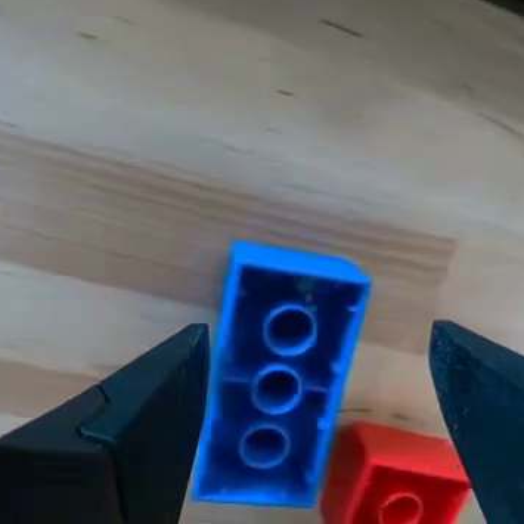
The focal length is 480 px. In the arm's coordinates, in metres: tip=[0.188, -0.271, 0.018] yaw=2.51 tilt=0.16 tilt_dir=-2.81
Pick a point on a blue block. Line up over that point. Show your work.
Blue block: pixel (294, 290)
Spot straight below the gripper: (321, 335)
Offset right in the image ≈ -0.006 m
Offset up in the image ≈ 0.010 m
Image right, in the arm's axes = (cos(yaw), sin(yaw)) = (cos(2.51), sin(2.51)) = (-0.807, 0.590)
Image up, in the arm's axes = (-sin(yaw), cos(yaw)) = (-0.590, -0.807)
Move = offset right * image right + offset up * image up = -0.006 * (-0.807, 0.590) + 0.010 * (-0.590, -0.807) = (-0.001, -0.012) m
Target = tip + move = (0.188, -0.271) + (-0.001, -0.012) = (0.187, -0.283) m
Distance to move = sqrt((-0.001)^2 + (-0.012)^2) = 0.012 m
Already lined up (within 0.02 m)? 0.012 < 0.02, so yes
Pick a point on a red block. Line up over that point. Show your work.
Red block: pixel (396, 481)
Spot straight below the gripper: (321, 335)
Offset right in the image ≈ 0.026 m
Offset up in the image ≈ -0.051 m
Image right, in the arm's axes = (cos(yaw), sin(yaw)) = (cos(2.51), sin(2.51)) = (-0.807, 0.590)
Image up, in the arm's axes = (-sin(yaw), cos(yaw)) = (-0.590, -0.807)
Move = offset right * image right + offset up * image up = 0.026 * (-0.807, 0.590) + (-0.051) * (-0.590, -0.807) = (0.009, 0.056) m
Target = tip + move = (0.188, -0.271) + (0.009, 0.056) = (0.197, -0.215) m
Distance to move = sqrt(0.009^2 + 0.056^2) = 0.057 m
Already lined up (within 0.02 m)? 0.057 >= 0.02, so no
